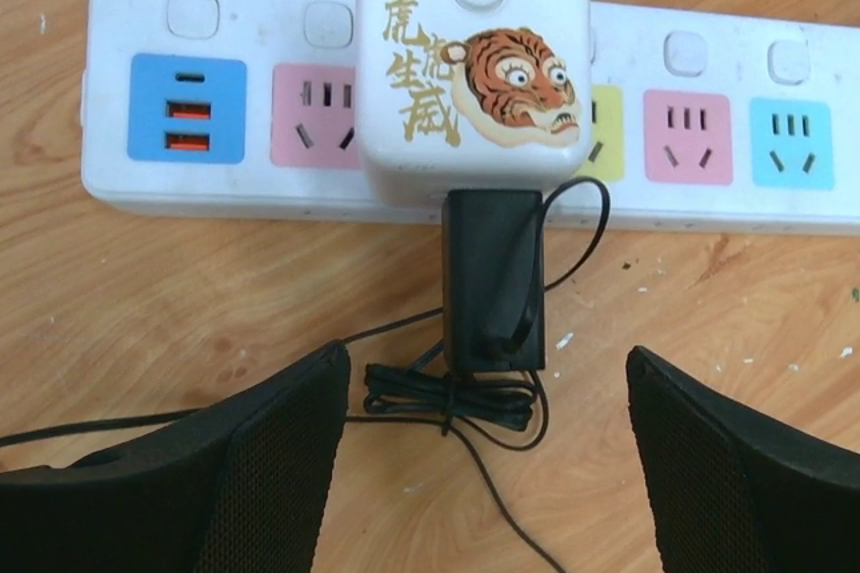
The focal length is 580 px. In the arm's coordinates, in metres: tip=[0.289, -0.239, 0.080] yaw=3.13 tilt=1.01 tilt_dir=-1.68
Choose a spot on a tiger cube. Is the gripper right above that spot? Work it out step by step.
Tiger cube: at (471, 36)
Spot straight below the gripper: (484, 354)
Gap right in the image ≈ -0.009 m
Gap up in the image ≈ 0.072 m
Image right, in the arm's axes = (cos(yaw), sin(yaw)) = (cos(3.13), sin(3.13)) = (-1.000, 0.012)
Image up, in the arm's axes = (-sin(yaw), cos(yaw)) = (-0.012, -1.000)
Move = gap right · image right + gap up · image up = -0.009 · (-1.000, 0.012) + 0.072 · (-0.012, -1.000) = (0.008, -0.072) m
Goal = tip + move = (0.289, -0.239) + (0.008, -0.072) = (0.297, -0.311) m
Length of the move = √(0.008² + (-0.072)²) = 0.072 m
Lined up (within 0.02 m)? 0.072 ≥ 0.02, so no
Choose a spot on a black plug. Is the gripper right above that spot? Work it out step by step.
Black plug: at (491, 217)
Spot straight below the gripper: (484, 354)
Gap right in the image ≈ 0.000 m
Gap up in the image ≈ 0.035 m
Image right, in the arm's axes = (cos(yaw), sin(yaw)) = (cos(3.13), sin(3.13)) = (-1.000, 0.012)
Image up, in the arm's axes = (-sin(yaw), cos(yaw)) = (-0.012, -1.000)
Move = gap right · image right + gap up · image up = 0.000 · (-1.000, 0.012) + 0.035 · (-0.012, -1.000) = (0.000, -0.035) m
Goal = tip + move = (0.289, -0.239) + (0.000, -0.035) = (0.289, -0.274) m
Length of the move = √(0.000² + (-0.035)²) = 0.035 m
Lined up (within 0.02 m)? 0.035 ≥ 0.02, so no
